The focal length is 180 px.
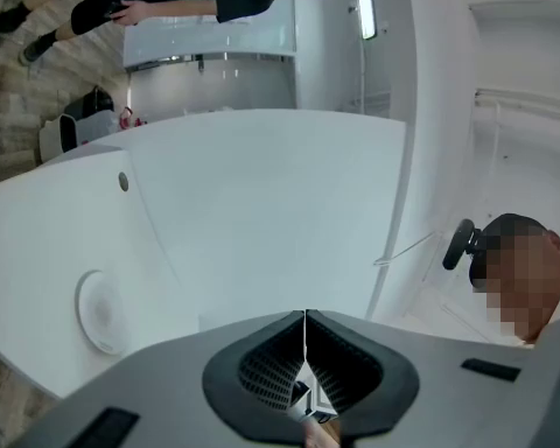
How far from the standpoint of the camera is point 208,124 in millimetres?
576

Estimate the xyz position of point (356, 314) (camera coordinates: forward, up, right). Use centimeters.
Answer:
(157.1, -93.5, 75.4)

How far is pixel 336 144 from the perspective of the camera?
0.771m

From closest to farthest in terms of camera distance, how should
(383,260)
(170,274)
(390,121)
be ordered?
(170,274), (390,121), (383,260)

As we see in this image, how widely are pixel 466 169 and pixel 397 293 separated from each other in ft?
5.304

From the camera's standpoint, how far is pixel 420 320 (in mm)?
1972

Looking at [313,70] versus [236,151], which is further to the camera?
[313,70]

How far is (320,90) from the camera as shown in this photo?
2.353 metres

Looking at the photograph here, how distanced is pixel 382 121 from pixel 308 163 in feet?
1.751

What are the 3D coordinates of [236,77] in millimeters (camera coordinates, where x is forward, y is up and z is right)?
(2234, 2220, -741)

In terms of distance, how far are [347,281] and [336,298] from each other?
164 mm

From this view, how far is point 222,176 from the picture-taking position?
0.669m

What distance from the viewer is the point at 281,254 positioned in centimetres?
91.7

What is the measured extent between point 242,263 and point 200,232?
0.250m

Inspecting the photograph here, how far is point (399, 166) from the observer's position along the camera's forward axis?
3.206 feet

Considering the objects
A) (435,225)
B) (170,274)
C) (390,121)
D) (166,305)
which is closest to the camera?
(166,305)

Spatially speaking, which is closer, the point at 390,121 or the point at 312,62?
the point at 390,121

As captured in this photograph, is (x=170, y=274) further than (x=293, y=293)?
No

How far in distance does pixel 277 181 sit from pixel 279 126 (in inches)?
9.02

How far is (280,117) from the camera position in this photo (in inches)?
25.43

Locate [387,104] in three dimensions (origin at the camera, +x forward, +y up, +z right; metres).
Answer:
(1.762, 1.591, 1.364)

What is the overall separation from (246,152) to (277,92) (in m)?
2.594

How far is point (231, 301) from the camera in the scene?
3.030 feet
